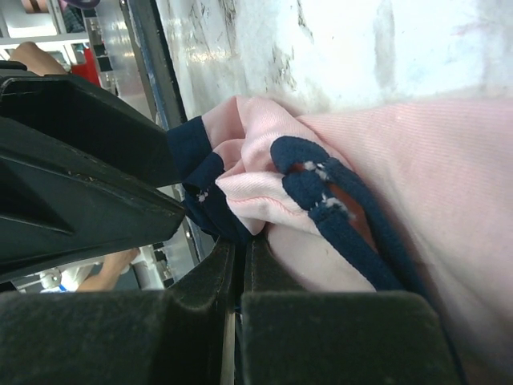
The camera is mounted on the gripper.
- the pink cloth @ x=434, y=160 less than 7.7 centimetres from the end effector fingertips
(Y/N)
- N.
